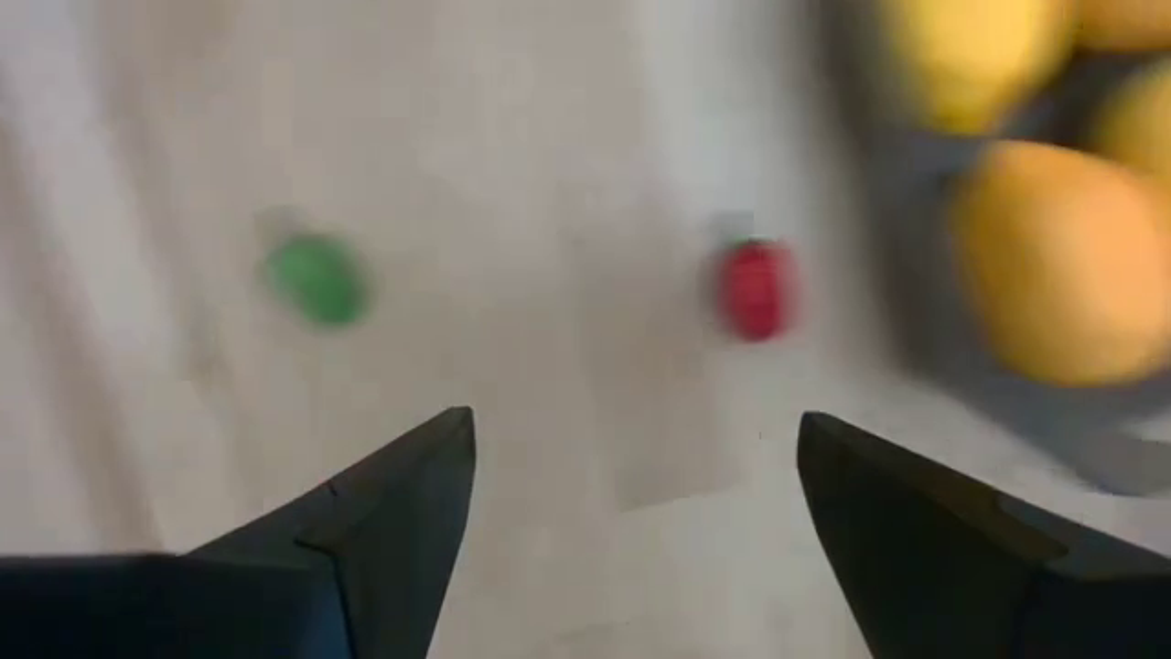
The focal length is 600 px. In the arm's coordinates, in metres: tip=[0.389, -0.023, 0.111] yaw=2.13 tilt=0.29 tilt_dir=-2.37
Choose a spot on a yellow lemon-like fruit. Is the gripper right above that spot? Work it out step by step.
Yellow lemon-like fruit: at (1128, 30)
Spot straight below the gripper: (636, 360)
Error right in the picture: about 0.134 m
Error up in the picture: about 0.099 m
Picture right, in the arm's axes = (cos(yaw), sin(yaw)) = (cos(2.13), sin(2.13)) = (-0.531, 0.848)
Picture up, in the arm's axes = (-sin(yaw), cos(yaw)) = (-0.848, -0.531)
Move = error right * picture right + error up * picture up = 0.134 * (-0.531, 0.848) + 0.099 * (-0.848, -0.531) = (-0.155, 0.061) m
Goal = tip + move = (0.389, -0.023) + (-0.155, 0.061) = (0.234, 0.038) m
Distance to move = sqrt((-0.155)^2 + 0.061^2) = 0.167 m
Lined up (within 0.02 m)? 0.167 >= 0.02, so no
